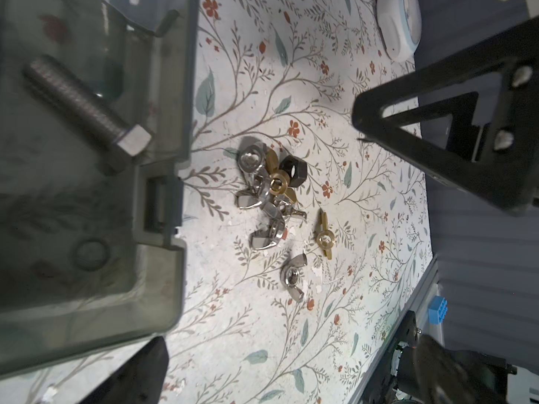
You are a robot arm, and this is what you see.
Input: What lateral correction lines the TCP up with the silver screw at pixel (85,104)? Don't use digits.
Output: Left: nine centimetres.
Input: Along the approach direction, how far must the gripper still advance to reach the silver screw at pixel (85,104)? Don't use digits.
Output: Six centimetres.
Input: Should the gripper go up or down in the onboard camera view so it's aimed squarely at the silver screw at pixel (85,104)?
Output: Up.
